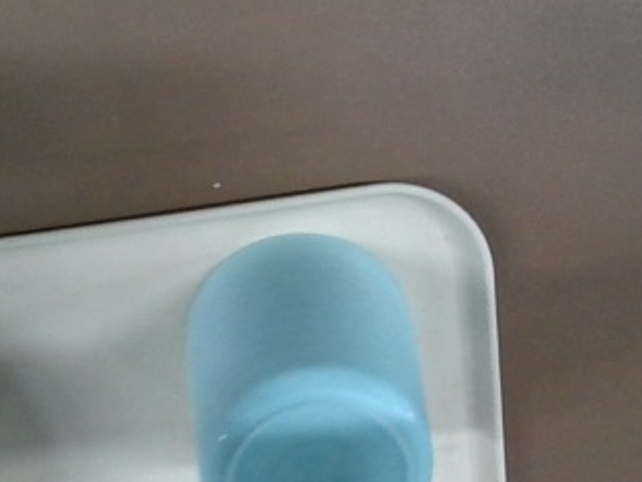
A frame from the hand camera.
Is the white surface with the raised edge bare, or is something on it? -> Something is on it
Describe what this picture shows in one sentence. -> A light blue cup-like object rests on a white tray with rounded corners, on a brown surface.
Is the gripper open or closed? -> Can't tell, no gripper in view
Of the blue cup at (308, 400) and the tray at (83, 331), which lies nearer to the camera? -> The blue cup
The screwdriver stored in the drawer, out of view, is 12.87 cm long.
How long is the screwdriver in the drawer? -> 12.87 cm
